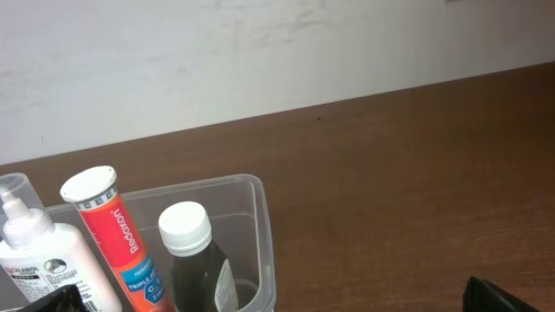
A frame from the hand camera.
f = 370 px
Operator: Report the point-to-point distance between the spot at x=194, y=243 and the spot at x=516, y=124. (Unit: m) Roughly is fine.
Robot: 0.46 metres
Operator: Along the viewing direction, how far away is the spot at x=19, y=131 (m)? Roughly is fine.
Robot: 0.59 metres
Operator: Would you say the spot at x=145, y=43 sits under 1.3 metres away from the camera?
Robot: yes
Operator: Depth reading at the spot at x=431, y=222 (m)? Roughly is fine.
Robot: 0.35 metres
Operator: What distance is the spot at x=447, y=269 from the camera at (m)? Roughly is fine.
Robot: 0.30 metres
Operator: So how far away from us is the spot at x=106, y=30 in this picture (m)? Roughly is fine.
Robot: 0.54 metres
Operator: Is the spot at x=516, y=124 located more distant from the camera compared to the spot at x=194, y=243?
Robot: yes
